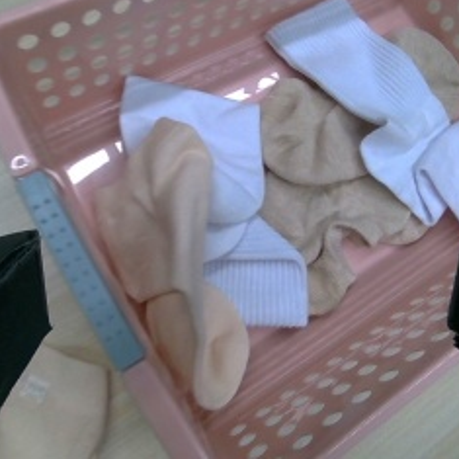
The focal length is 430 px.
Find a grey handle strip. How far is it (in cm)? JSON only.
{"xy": [84, 282], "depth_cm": 15.1}
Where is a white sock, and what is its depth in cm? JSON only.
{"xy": [258, 274], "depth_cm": 23.1}
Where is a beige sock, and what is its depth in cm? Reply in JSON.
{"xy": [151, 208], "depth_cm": 20.5}
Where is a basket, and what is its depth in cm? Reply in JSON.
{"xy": [336, 372], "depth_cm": 20.7}
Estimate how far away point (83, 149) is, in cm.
24.3
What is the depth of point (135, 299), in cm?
21.3
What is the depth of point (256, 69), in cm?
27.2
